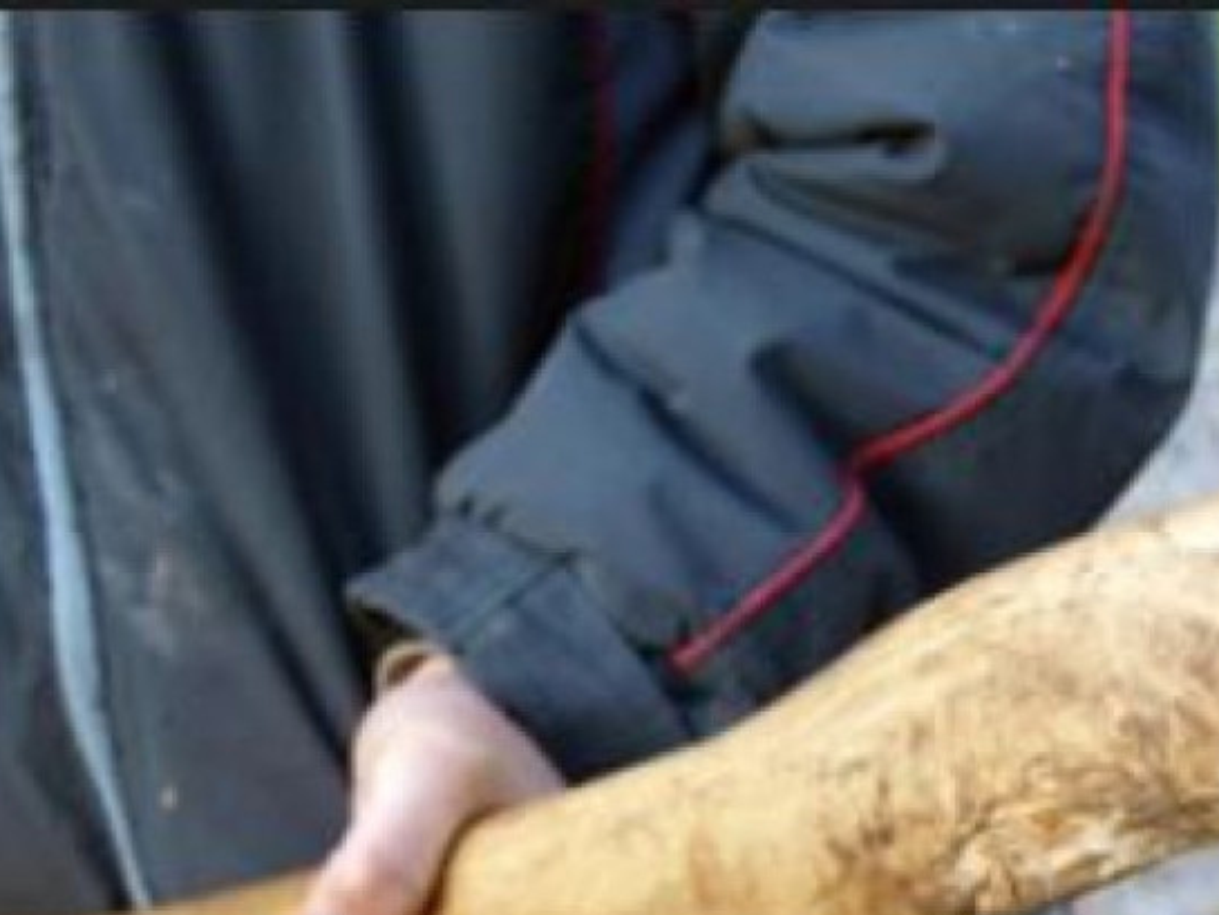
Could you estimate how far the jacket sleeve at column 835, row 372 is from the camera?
155cm.

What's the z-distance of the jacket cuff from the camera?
154cm.

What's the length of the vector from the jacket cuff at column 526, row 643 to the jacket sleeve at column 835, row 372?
12cm.

